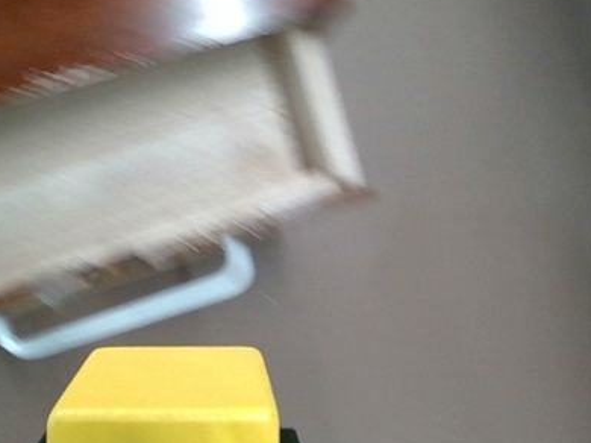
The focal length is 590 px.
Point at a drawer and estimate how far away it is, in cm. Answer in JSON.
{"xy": [87, 172], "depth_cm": 40.1}
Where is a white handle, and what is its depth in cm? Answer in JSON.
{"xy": [226, 282], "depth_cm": 53.0}
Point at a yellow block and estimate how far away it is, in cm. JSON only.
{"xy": [161, 433], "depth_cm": 12.8}
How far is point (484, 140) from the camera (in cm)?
55.7
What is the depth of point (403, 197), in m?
0.550
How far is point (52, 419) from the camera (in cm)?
12.9
